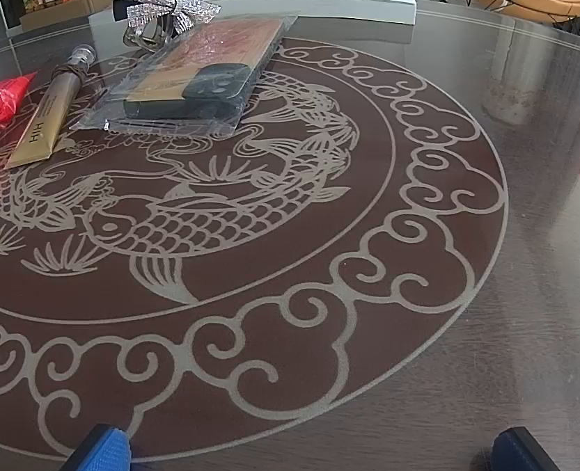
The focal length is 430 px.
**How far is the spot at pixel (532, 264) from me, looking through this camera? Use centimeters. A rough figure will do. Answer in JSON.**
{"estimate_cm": 15}

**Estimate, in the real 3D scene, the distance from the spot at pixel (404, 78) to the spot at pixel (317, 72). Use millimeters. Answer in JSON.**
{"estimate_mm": 58}

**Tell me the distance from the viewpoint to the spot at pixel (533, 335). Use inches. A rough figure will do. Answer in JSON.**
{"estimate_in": 5}

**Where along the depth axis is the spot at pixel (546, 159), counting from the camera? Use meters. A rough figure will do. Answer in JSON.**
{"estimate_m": 0.21}

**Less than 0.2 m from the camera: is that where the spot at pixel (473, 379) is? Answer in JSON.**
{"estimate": true}

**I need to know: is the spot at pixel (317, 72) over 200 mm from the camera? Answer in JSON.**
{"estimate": true}

